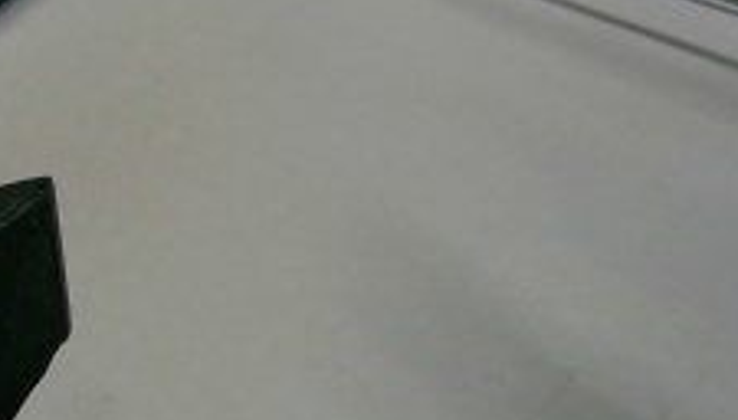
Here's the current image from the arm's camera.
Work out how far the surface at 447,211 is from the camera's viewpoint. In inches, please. approx. 7 in
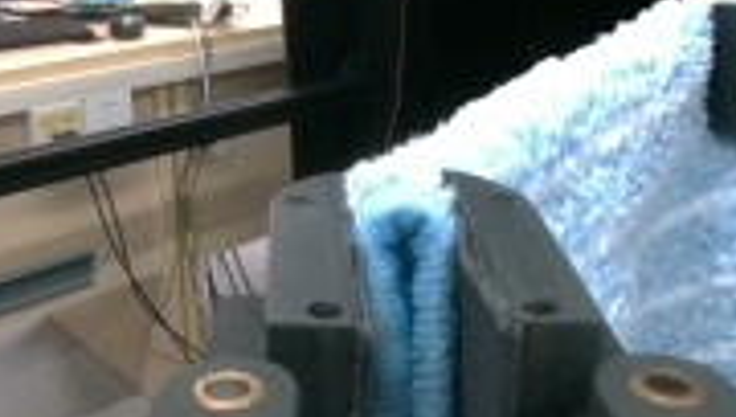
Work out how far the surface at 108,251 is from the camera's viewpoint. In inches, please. approx. 57 in
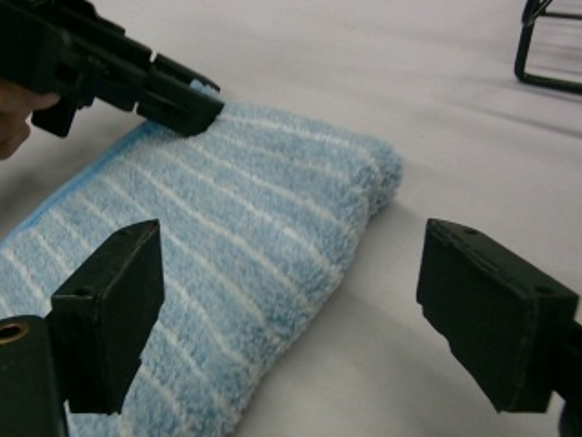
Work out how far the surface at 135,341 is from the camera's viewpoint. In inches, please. approx. 3 in
